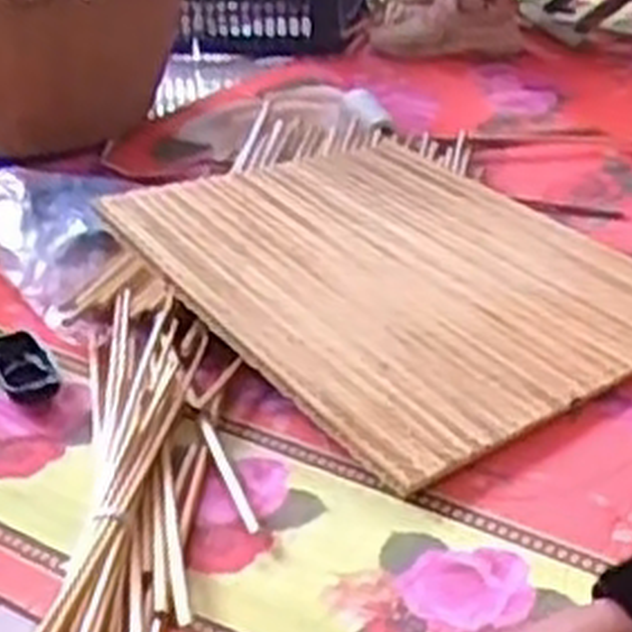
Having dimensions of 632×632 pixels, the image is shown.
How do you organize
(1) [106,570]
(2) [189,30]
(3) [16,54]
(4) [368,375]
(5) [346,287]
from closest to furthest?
1. (1) [106,570]
2. (4) [368,375]
3. (5) [346,287]
4. (3) [16,54]
5. (2) [189,30]

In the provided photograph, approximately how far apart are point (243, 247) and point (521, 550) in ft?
1.456

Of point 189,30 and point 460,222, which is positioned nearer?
point 460,222

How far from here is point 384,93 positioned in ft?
5.695

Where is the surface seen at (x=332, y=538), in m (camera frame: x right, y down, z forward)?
(0.013, 0.172, 1.012)

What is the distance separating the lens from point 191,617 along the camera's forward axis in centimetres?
93.4

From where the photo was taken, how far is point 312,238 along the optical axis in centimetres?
131.7

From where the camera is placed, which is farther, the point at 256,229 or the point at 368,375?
the point at 256,229

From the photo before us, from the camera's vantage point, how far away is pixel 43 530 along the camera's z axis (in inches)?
40.90

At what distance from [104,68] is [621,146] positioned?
25.10 inches

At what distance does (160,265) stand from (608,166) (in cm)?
58.8

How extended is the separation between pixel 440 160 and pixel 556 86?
339 millimetres

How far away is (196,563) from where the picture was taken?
988 millimetres

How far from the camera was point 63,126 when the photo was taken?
1657 millimetres

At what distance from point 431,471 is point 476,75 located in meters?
0.879

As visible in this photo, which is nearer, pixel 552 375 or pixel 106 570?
pixel 106 570

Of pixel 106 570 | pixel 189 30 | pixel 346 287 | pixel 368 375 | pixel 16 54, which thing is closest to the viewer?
pixel 106 570

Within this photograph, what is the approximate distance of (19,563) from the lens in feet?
3.310

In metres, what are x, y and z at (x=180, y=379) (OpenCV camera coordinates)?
(-0.126, 0.059, 1.222)

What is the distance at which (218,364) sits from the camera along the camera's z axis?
1.212 m

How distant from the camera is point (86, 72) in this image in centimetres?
159.9

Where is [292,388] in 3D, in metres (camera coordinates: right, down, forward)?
(-0.020, 0.063, 1.144)

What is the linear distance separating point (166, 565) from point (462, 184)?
0.628 metres
